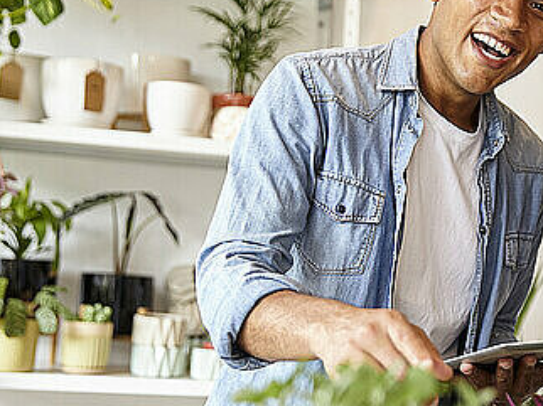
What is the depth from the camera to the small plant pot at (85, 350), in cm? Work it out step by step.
Edges: (59, 347), (111, 347)
True size across the view: about 10.5 cm
Size in pixels = 111 - 59 = 52 px
Focal length: about 1030 px
Depth = focal length * true size / size in pixels = 1030 * 10.5 / 52 = 208.0 cm
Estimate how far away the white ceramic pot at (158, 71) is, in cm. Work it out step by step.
Edges: (125, 76), (192, 76)
True size across the view: about 14.4 cm
Size in pixels = 192 - 125 = 67 px
Depth = focal length * true size / size in pixels = 1030 * 14.4 / 67 = 221.4 cm
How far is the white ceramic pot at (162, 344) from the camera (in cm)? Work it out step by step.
Edges: (159, 312), (159, 378)
True size across the view: about 13.3 cm
Size in pixels = 378 - 312 = 66 px
Depth = focal length * true size / size in pixels = 1030 * 13.3 / 66 = 207.6 cm
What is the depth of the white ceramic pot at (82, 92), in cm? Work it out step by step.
Edges: (41, 92), (122, 92)
True size across the view: about 16.1 cm
Size in pixels = 122 - 41 = 81 px
Depth = focal length * true size / size in pixels = 1030 * 16.1 / 81 = 204.7 cm
